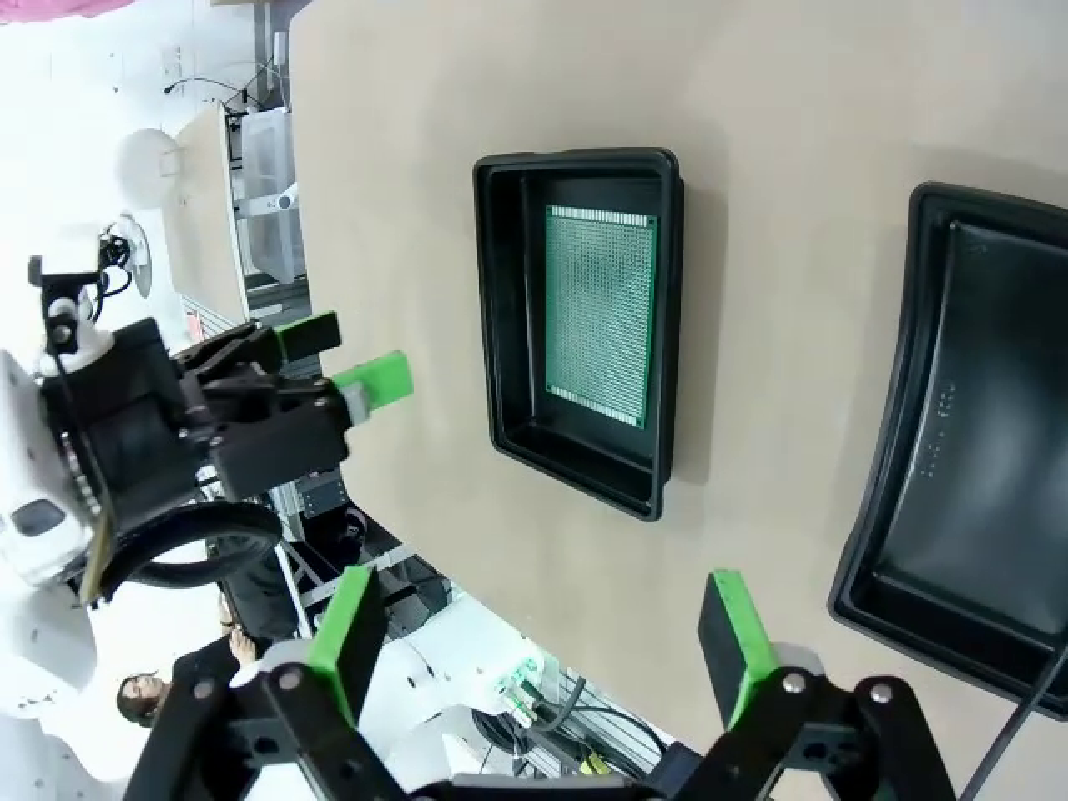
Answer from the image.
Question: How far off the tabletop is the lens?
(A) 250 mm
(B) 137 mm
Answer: A

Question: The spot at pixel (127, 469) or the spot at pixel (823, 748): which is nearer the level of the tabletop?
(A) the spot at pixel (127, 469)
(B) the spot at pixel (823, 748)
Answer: B

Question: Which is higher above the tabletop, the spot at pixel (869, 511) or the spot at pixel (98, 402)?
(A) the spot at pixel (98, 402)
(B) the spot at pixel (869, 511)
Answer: A

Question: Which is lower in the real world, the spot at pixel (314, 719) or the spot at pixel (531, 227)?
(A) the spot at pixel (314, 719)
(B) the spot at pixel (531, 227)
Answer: B

